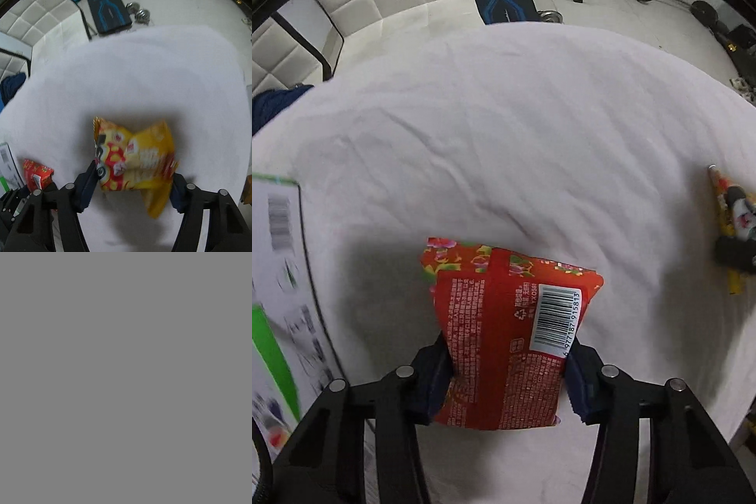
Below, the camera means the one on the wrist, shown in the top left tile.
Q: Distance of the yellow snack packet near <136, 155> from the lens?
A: Close to 8.7 centimetres.
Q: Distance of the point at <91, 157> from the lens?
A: Close to 14.1 centimetres.
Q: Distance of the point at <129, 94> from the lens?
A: Close to 12.2 centimetres.
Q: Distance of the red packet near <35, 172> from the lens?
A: Close to 14.4 centimetres.
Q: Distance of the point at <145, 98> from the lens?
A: Close to 12.0 centimetres.
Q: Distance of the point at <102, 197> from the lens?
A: Close to 15.1 centimetres.
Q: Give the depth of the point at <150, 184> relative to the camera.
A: Around 8.3 centimetres.
